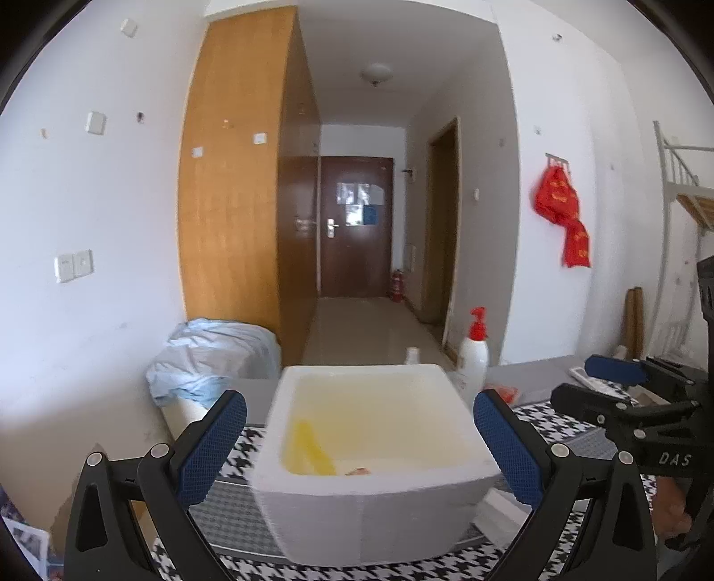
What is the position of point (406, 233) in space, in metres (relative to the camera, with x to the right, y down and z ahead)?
(0.653, -1.073, 3.676)

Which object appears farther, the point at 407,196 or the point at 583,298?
the point at 407,196

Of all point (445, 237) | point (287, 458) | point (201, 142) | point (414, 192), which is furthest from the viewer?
point (414, 192)

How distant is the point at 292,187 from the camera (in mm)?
1618

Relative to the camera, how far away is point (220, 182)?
1179 millimetres

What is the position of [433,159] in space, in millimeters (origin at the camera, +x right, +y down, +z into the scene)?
(771, -1566, 2470)

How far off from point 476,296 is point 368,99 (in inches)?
98.67

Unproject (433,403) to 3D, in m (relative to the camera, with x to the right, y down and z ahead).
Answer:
(0.078, 0.097, 0.270)

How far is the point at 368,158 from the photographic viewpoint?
344.8 cm

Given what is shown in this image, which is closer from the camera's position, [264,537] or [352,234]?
[264,537]

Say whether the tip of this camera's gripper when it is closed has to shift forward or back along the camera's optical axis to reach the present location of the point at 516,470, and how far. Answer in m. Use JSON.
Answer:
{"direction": "back", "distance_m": 0.063}

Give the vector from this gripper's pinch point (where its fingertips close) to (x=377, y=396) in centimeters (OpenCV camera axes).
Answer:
(2.1, 6.2, 17.2)

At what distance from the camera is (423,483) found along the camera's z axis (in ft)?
0.50

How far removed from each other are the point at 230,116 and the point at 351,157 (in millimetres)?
2676

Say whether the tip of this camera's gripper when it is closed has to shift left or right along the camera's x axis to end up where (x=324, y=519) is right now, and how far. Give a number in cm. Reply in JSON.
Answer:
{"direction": "left", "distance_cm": 2.5}

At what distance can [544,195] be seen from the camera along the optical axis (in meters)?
1.12

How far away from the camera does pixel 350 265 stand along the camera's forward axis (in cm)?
388.6

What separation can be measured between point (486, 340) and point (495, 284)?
0.37 meters

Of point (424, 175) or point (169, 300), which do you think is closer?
point (169, 300)

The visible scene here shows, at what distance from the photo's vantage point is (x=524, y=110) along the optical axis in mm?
1035

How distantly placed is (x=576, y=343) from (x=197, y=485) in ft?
7.14

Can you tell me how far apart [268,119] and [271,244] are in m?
0.67

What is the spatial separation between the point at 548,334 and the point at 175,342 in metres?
2.18

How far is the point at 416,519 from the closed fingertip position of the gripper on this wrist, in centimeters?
13.5

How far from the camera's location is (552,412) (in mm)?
423

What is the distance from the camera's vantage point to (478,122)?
4.822ft

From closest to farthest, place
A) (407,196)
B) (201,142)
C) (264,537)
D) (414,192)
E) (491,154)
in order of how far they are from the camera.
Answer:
(264,537) → (201,142) → (491,154) → (414,192) → (407,196)
